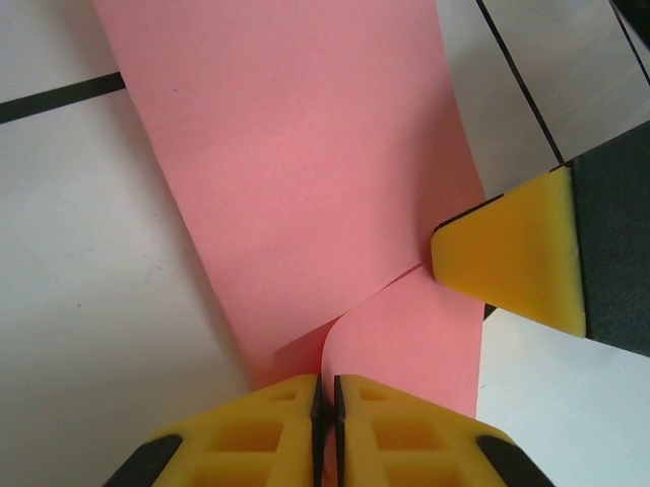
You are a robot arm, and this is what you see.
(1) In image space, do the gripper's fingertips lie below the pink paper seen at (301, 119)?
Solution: yes
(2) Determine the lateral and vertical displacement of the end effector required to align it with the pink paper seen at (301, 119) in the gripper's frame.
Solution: left 0.7 cm, then up 5.5 cm
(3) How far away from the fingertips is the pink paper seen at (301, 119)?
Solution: approx. 6.9 cm
